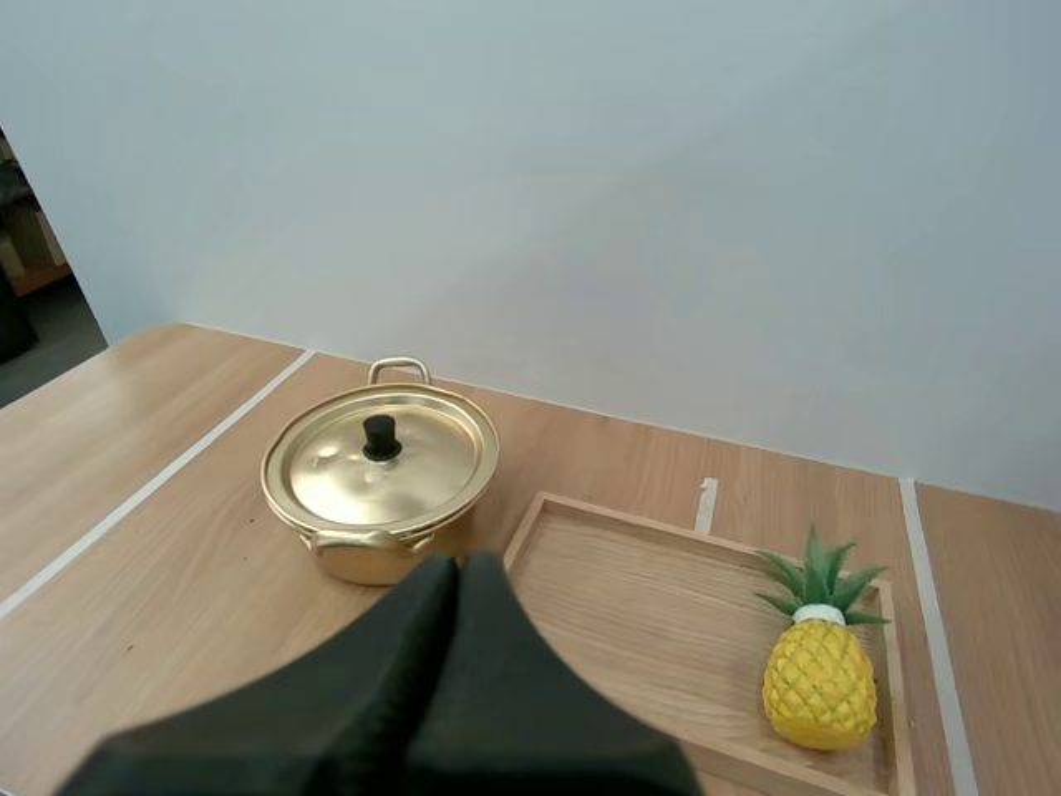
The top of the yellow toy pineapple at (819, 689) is 7.1 cm above the work surface.
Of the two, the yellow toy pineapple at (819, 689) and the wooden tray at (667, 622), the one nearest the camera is the yellow toy pineapple.
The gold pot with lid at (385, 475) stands 10.1 cm high.
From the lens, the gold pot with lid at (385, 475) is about 44.9 cm away.
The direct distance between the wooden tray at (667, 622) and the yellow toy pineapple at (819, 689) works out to 11.5 cm.
